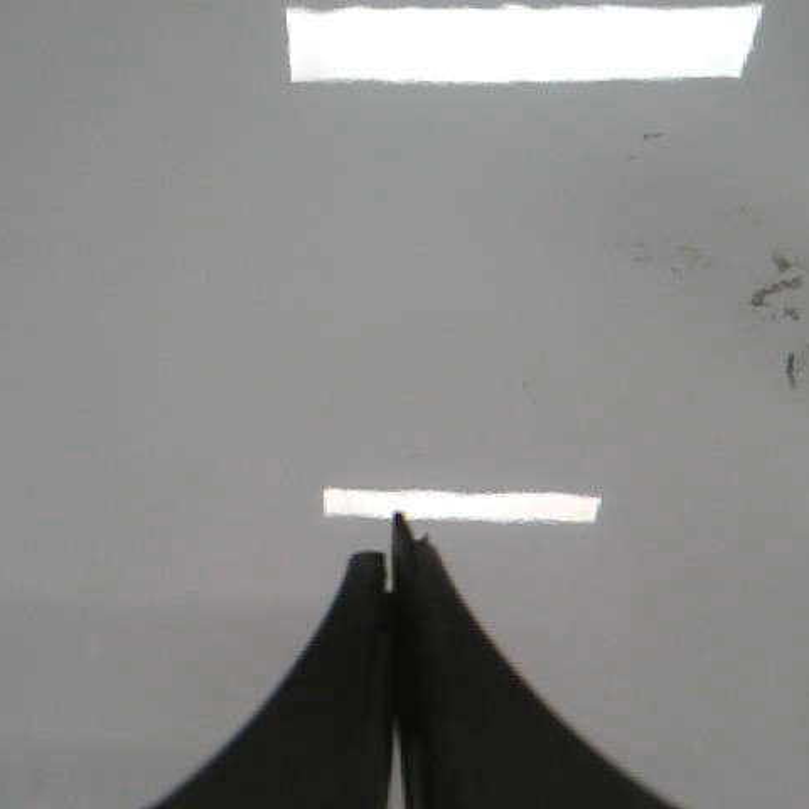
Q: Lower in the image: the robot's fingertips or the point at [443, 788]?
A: the point at [443, 788]
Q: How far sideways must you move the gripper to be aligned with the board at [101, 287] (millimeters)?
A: 125 left
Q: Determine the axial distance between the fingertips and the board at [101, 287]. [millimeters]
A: 251
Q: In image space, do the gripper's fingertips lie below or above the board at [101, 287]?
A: below
